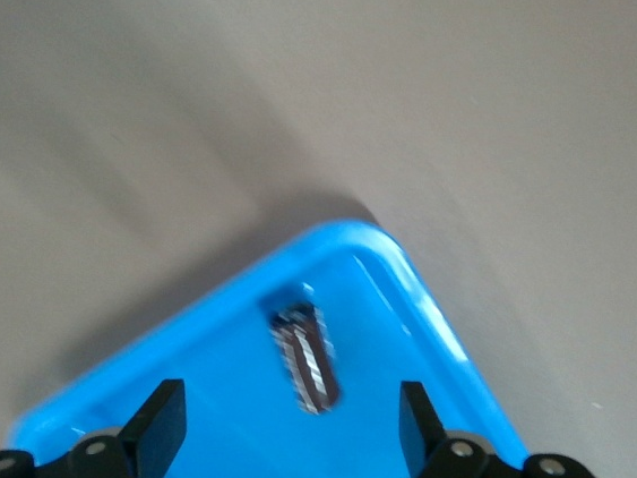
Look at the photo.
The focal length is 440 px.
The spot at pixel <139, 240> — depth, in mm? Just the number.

250

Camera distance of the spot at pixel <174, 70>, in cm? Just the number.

22.5

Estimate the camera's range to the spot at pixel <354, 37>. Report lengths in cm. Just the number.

22.7

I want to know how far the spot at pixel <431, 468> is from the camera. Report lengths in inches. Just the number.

3.9

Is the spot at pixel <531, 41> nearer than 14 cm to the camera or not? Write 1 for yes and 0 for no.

0

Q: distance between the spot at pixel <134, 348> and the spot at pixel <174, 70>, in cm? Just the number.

14.7

